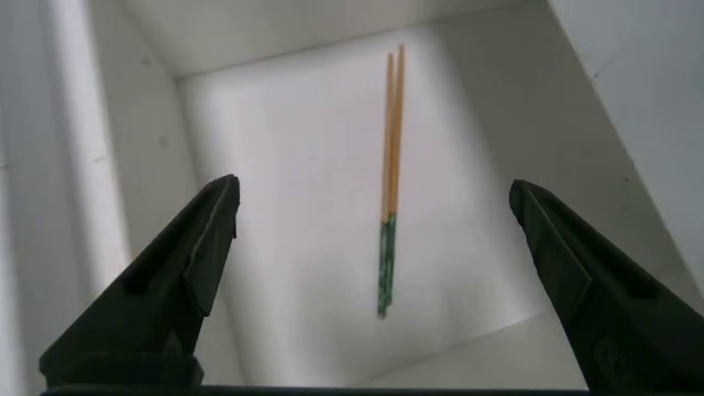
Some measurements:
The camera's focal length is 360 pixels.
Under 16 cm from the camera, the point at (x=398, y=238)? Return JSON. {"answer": false}
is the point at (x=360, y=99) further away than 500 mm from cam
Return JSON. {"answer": false}
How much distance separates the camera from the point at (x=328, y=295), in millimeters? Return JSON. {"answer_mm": 283}
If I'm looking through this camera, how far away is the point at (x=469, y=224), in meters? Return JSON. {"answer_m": 0.309}
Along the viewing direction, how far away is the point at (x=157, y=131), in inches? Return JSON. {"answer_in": 9.3}
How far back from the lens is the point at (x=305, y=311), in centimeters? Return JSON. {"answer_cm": 28.0}
